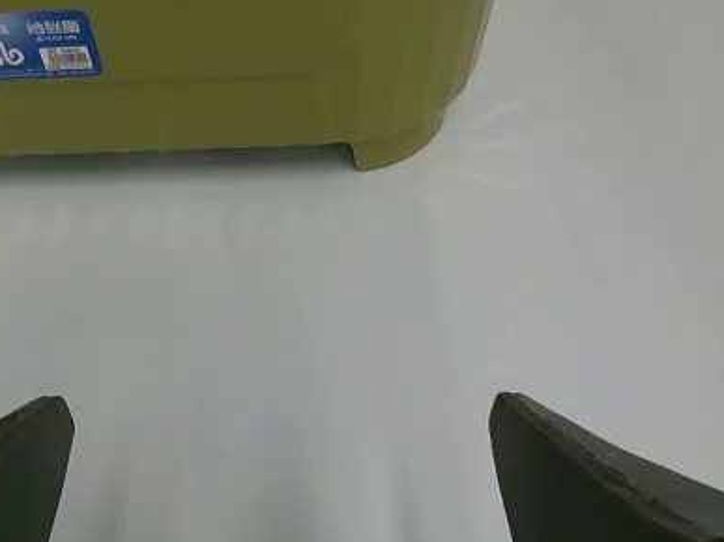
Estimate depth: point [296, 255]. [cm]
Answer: 30.5 cm or so.
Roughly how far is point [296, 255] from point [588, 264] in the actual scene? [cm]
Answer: About 11.8 cm apart.
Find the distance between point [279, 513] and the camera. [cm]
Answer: Its depth is about 23.1 cm.
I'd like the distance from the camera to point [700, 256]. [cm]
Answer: Close to 31.1 cm.
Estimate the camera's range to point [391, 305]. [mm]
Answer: About 290 mm from the camera.
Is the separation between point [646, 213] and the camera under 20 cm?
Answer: no
